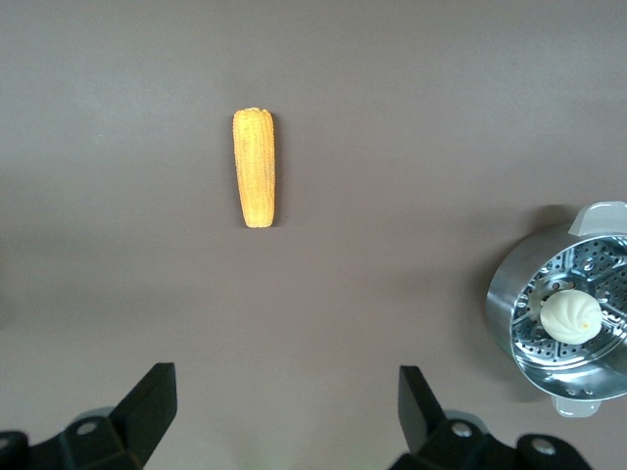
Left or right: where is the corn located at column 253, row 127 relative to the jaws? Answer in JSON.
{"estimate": "left"}
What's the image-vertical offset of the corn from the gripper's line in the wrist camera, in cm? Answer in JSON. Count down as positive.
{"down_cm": -16}
